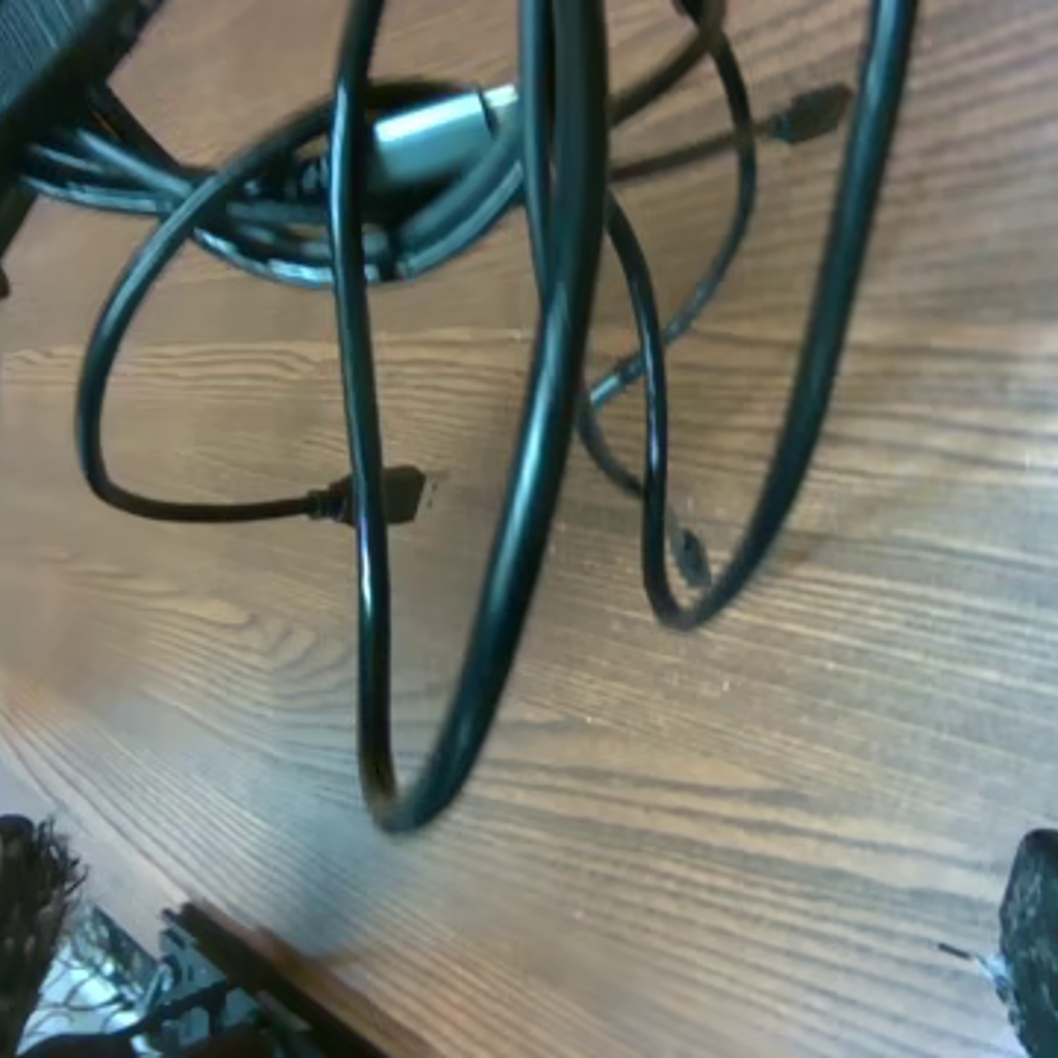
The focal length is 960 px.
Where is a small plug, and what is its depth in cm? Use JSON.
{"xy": [812, 116], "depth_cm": 32.7}
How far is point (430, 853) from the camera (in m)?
0.465
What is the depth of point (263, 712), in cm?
56.6
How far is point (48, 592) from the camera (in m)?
0.791
